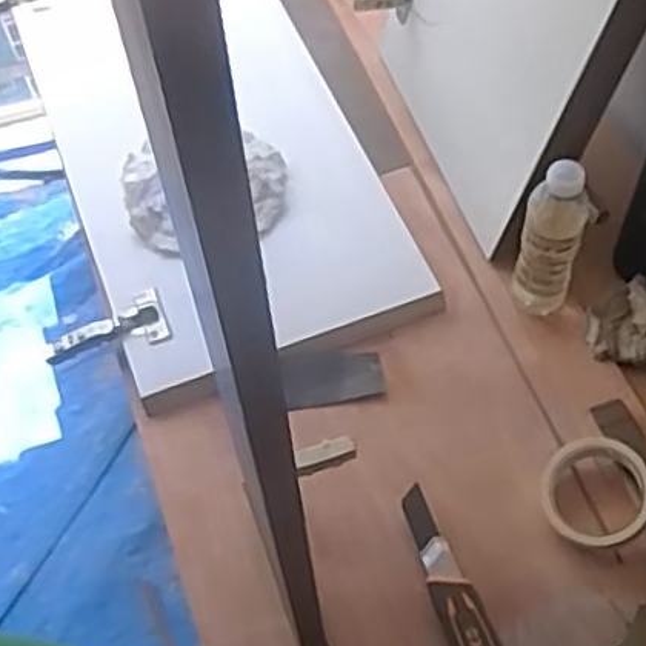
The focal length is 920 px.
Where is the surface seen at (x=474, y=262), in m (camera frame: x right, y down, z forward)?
(0.158, -0.063, 0.951)

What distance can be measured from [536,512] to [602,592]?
8.7 centimetres

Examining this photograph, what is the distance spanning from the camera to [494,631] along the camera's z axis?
737 millimetres

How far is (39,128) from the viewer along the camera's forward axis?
1897 mm

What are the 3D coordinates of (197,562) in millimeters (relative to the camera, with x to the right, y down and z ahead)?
(-109, 209, 810)

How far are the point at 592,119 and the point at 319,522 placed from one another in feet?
1.433

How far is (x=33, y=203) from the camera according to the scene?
1.832 m

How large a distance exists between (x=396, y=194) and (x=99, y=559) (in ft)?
2.612

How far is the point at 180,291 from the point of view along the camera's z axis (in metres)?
0.929

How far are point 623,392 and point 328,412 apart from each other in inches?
11.08

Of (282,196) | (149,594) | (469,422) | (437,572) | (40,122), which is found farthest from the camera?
(40,122)

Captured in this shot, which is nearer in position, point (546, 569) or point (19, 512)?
point (546, 569)

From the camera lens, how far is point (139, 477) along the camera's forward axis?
1.505 metres

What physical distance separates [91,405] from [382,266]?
810 millimetres

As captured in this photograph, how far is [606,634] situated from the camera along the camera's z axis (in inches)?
29.48

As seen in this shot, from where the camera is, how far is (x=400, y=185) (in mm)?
1014

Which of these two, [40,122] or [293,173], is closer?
[293,173]

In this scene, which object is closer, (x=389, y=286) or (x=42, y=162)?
(x=389, y=286)

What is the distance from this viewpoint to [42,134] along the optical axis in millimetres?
1900

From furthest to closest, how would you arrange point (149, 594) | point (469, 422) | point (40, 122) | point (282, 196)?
point (40, 122) → point (149, 594) → point (282, 196) → point (469, 422)

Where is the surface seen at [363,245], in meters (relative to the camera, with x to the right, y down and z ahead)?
(0.043, -0.081, 0.963)

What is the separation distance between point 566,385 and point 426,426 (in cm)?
14.2

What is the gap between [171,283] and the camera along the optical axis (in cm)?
93.5
